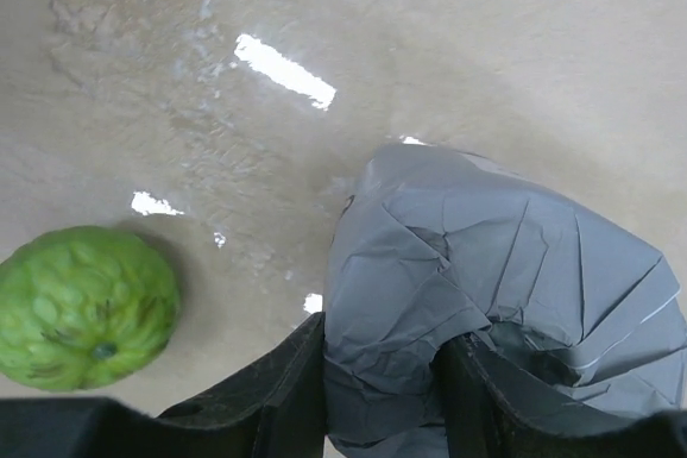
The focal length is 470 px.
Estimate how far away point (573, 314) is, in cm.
13.2
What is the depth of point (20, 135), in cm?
23.3
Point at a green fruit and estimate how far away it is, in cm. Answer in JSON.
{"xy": [83, 309], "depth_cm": 18.3}
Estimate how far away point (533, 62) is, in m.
0.224
